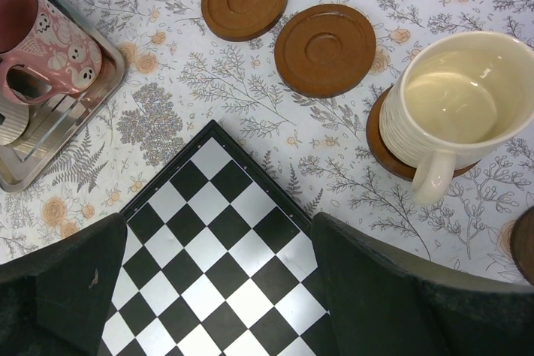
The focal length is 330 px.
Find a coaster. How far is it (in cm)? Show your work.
Pixel: (326, 40)
Endpoints: (275, 51), (375, 51)
Span in pixels = 375 - 275 = 100 px
Actual span ≈ 10.7 cm
Distance = focal length · actual span / span in pixels = 330 · 10.7 / 100 = 35.3 cm
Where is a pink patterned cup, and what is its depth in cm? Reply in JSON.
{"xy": [28, 33], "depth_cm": 34.5}
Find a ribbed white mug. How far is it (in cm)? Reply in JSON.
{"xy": [501, 66], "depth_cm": 25.5}
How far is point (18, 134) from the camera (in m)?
0.472
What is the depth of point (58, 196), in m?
0.447
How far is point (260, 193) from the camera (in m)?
0.345
